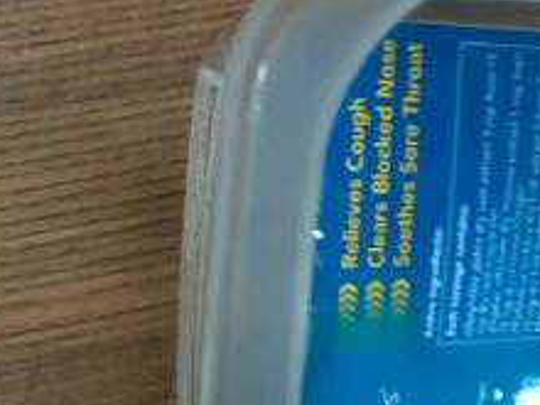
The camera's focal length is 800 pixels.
Which is further off, the surface at (396, 234) or the surface at (182, 180)?
Answer: the surface at (182, 180)
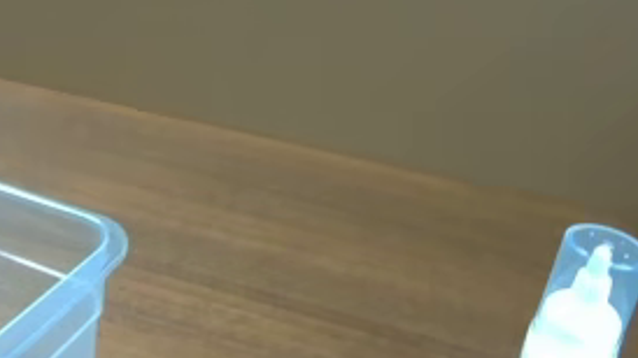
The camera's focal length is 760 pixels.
Which is further off, the surface at (485, 38) or the surface at (157, 270)?
Answer: the surface at (485, 38)
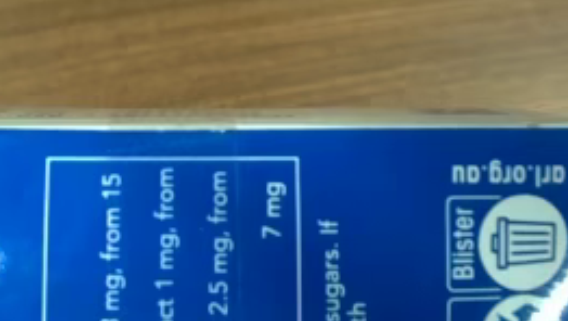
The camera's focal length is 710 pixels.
Which is further off, the surface at (148, 267) or the surface at (35, 16)?
Answer: the surface at (35, 16)
